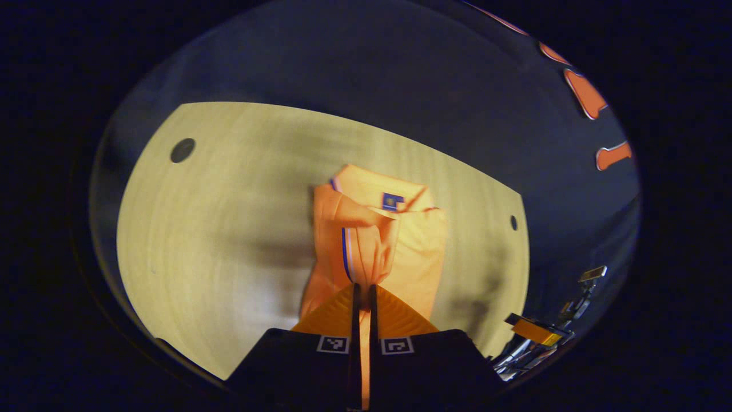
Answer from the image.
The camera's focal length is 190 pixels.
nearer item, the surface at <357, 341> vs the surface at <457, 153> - The surface at <357, 341>
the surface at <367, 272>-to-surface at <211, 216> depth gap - 4 centimetres
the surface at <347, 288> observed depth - 14 centimetres
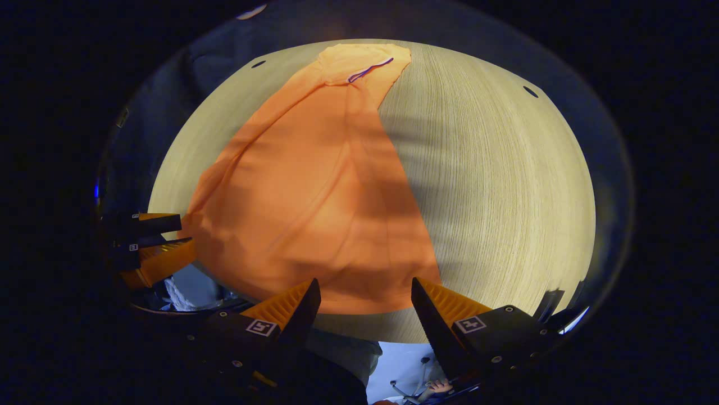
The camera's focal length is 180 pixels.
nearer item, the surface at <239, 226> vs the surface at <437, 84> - The surface at <239, 226>
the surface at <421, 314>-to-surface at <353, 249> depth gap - 6 centimetres
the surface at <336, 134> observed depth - 19 centimetres
